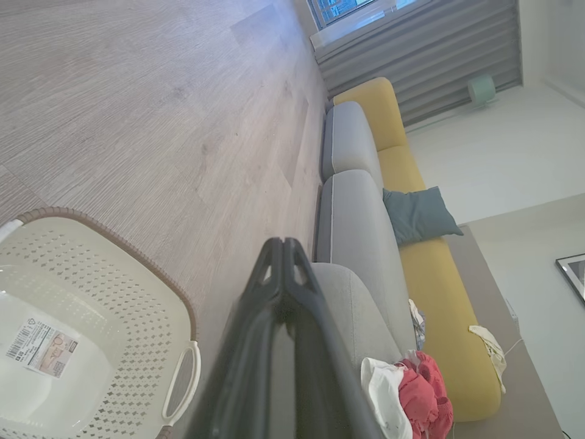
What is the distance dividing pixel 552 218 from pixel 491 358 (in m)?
1.501

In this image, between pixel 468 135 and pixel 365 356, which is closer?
pixel 365 356

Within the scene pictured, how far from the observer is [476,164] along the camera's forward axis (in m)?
2.755

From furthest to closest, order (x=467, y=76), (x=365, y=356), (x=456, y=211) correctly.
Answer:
1. (x=467, y=76)
2. (x=456, y=211)
3. (x=365, y=356)

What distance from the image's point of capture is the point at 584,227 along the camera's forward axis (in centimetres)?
220.3

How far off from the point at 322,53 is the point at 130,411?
3.701 m

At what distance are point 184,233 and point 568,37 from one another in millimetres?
3864

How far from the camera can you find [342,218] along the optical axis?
5.117 ft

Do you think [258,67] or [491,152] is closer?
[258,67]

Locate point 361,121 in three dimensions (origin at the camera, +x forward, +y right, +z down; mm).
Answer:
(2423, 560, -805)

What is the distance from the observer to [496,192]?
241.9cm

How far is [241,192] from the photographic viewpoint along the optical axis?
101.7 centimetres

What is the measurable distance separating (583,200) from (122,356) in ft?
9.651

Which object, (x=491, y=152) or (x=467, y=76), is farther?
(x=467, y=76)

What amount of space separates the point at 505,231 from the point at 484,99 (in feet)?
5.868

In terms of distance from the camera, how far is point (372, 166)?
79.81 inches

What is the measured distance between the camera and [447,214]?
6.483ft

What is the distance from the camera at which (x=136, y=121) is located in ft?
2.198

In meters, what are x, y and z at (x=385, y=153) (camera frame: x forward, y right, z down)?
(2.927, 0.907, -0.645)

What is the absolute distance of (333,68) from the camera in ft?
11.265

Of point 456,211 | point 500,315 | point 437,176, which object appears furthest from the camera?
point 437,176

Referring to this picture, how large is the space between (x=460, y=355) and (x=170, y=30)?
1741mm

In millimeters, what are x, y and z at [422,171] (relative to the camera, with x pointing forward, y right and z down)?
(3002, 1304, -483)
